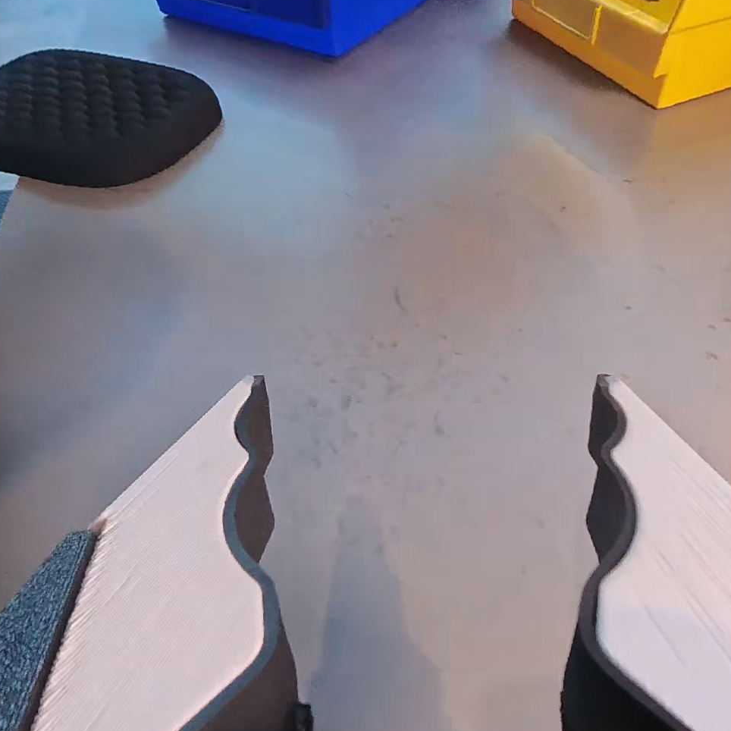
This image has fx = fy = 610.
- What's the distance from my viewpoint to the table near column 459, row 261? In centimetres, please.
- about 32.6 cm
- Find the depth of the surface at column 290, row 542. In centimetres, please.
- about 22.3 cm
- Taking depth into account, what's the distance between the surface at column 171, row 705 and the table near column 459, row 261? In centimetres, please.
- about 28.5 cm
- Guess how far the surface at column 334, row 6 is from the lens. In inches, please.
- about 18.7 in
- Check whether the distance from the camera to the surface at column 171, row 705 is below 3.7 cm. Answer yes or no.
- no
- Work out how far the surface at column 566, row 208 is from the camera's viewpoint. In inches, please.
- about 13.7 in
